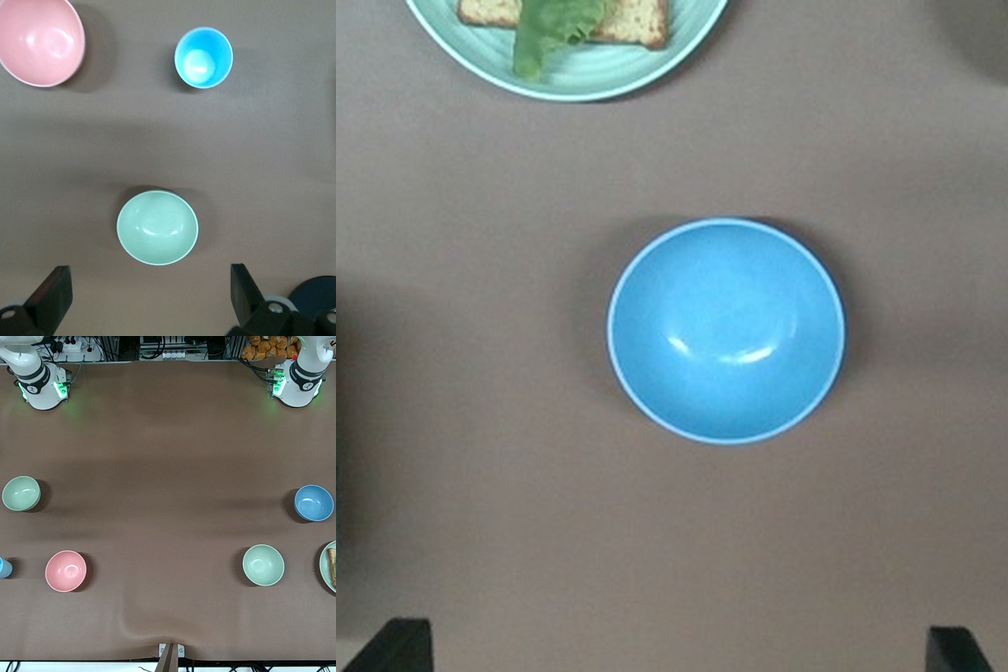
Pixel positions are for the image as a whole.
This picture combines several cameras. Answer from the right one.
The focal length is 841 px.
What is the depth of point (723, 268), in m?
0.512
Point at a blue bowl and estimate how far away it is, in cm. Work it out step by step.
Position in the image: (723, 329)
Endpoints: (606, 331), (846, 331)
Span in pixels = 846 - 606 = 240 px
Real span ~ 13.9 cm
Depth = focal length * real span / span in pixels = 841 * 13.9 / 240 = 48.7 cm
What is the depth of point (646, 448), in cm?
56.3
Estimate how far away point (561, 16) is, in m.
0.443
